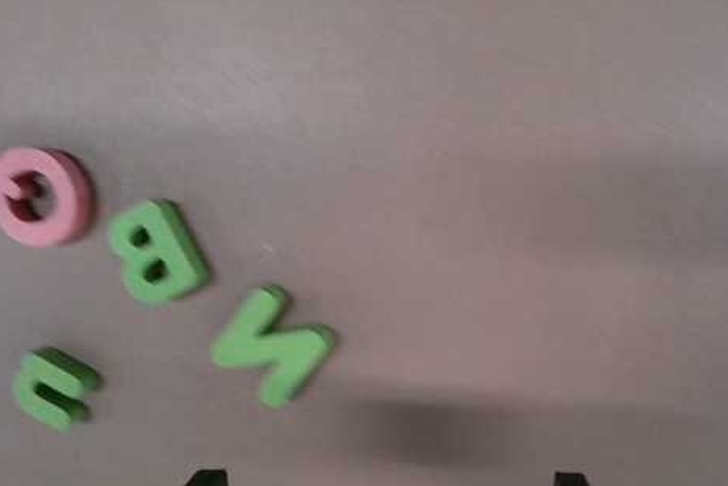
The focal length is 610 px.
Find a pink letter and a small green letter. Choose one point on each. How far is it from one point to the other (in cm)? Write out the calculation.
Pink letter: pixel (5, 172), depth ~ 19.9 cm
Small green letter: pixel (51, 379), depth ~ 21.4 cm
Offset in the image plane ~ 7.1 cm
Depth offset = 21.4 - 19.9 = 1.5 cm
Distance = sqrt(offset in the image plane**2 + depth offset**2) = sqrt(7.1**2 + 1.5**2) = 7.3 cm
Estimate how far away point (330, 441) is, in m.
0.213
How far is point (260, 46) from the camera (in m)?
0.187
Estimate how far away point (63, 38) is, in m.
0.195
